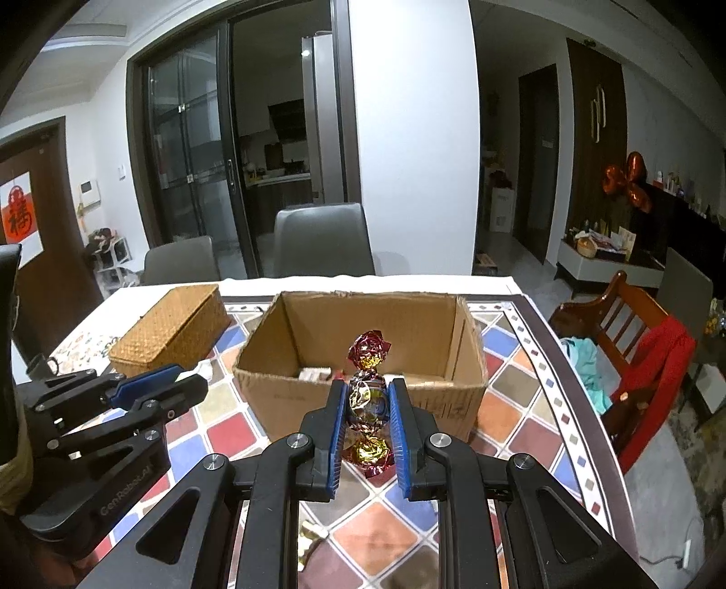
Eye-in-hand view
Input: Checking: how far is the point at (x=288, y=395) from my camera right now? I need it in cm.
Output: around 23.9 cm
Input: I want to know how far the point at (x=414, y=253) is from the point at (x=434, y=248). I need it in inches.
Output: around 4.4 in
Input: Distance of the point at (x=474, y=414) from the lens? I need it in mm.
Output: around 229 mm
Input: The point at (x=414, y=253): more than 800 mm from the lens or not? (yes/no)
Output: yes
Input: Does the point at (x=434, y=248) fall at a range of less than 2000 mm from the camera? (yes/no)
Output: yes
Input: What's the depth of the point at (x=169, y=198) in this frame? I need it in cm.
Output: around 147.0 cm
